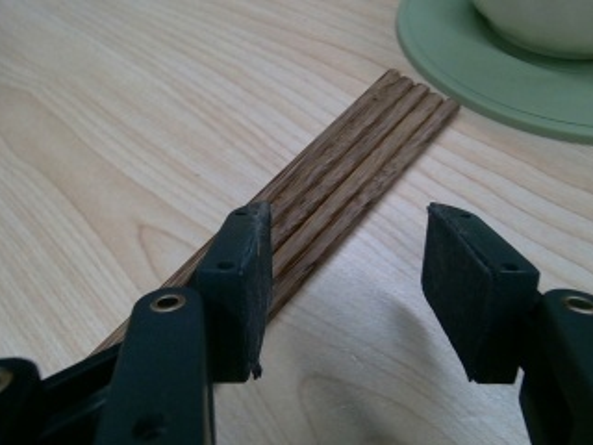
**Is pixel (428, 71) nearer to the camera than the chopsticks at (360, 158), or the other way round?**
The chopsticks at (360, 158)

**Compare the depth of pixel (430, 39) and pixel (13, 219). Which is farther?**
Pixel (430, 39)

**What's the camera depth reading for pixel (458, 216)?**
3.5 in

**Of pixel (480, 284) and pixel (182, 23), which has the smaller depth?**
Pixel (480, 284)

